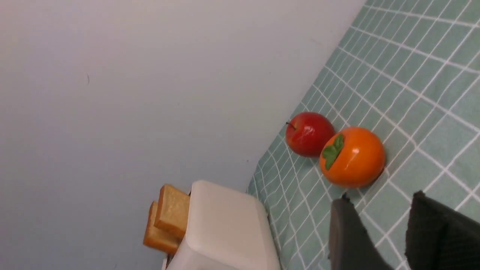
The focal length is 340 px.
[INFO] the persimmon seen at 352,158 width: 0.081 m
